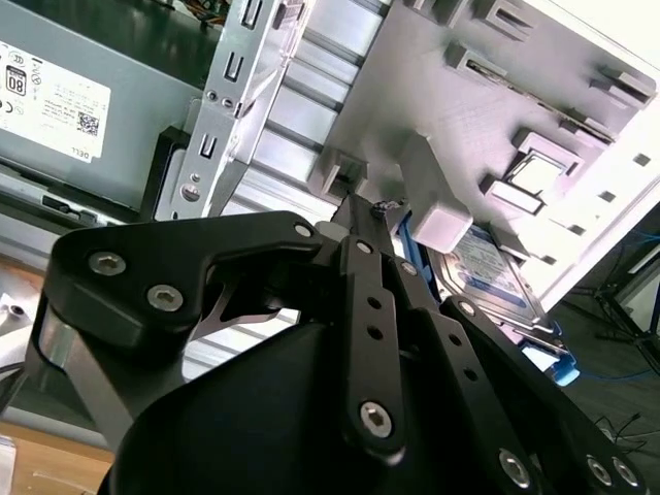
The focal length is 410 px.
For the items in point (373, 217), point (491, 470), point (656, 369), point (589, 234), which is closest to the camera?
point (491, 470)

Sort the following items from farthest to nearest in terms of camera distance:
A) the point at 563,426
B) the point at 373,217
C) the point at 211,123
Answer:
the point at 211,123, the point at 373,217, the point at 563,426

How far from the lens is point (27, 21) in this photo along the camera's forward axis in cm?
17.5

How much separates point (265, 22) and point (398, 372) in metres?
0.14

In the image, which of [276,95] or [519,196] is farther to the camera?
[519,196]

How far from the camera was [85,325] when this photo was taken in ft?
0.23

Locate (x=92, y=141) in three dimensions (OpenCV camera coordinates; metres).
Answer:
(-0.118, -0.052, 0.202)

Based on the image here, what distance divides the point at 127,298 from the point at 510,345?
0.311 ft

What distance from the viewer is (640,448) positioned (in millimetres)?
1822

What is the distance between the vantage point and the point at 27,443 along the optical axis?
0.81 m

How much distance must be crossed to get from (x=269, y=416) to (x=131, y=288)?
1.29 inches

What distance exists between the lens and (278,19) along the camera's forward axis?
17.3 cm

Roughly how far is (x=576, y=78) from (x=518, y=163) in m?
0.07

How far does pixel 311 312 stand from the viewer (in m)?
0.11

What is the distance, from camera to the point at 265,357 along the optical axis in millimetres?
76

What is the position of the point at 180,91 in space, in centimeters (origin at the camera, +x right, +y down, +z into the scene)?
(-6.9, -7.1, 18.8)

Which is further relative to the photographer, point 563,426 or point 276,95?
point 276,95

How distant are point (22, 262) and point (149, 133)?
351mm

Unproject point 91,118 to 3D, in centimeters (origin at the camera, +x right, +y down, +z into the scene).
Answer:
(-11.5, -6.2, 19.6)

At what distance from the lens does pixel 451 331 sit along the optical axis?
9.7cm

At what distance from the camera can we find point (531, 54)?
0.31 meters

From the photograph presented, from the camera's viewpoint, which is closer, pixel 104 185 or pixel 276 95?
pixel 104 185

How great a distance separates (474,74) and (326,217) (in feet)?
0.58
